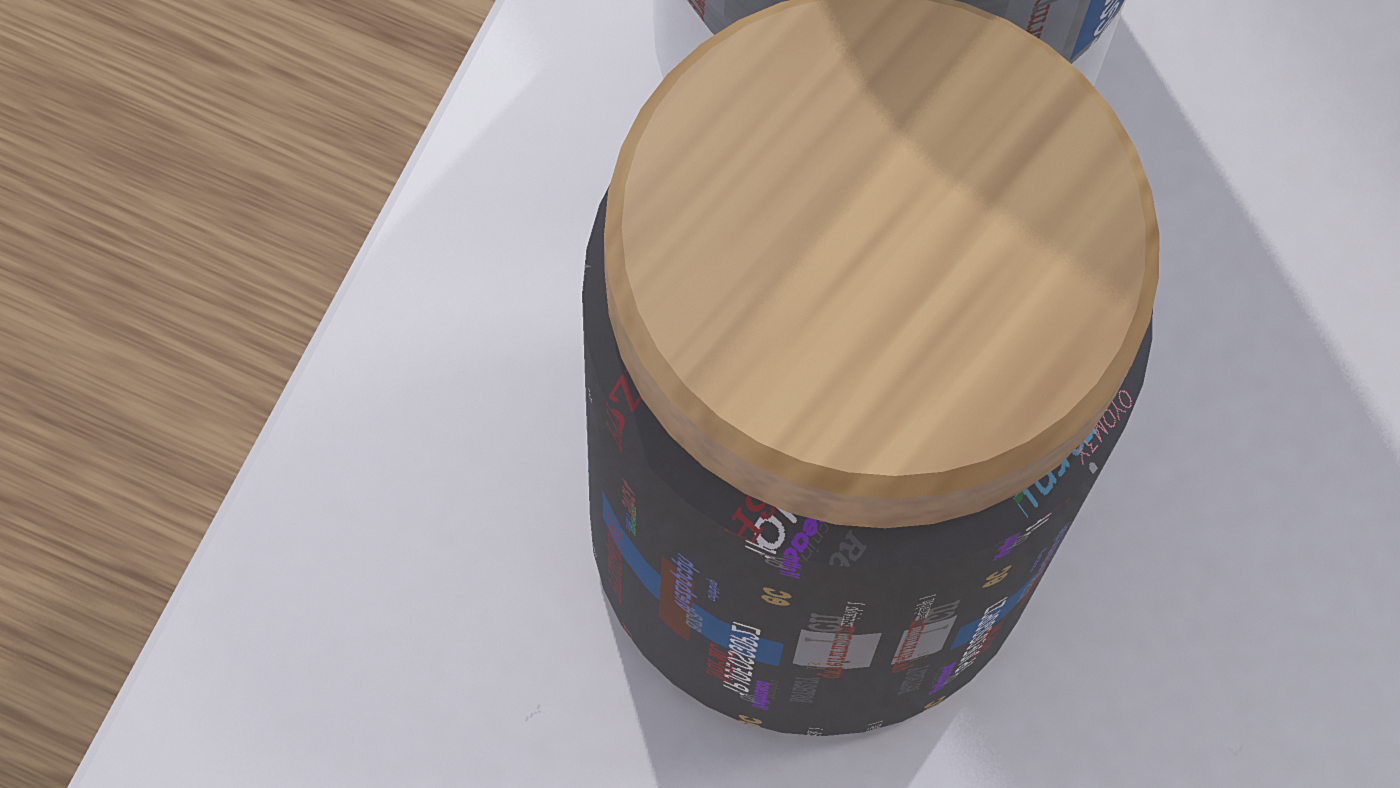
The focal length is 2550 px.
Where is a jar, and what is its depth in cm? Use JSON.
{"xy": [856, 352], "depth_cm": 28.8}
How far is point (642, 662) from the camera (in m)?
0.392
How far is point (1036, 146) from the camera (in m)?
0.297
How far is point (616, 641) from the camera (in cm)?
39.3
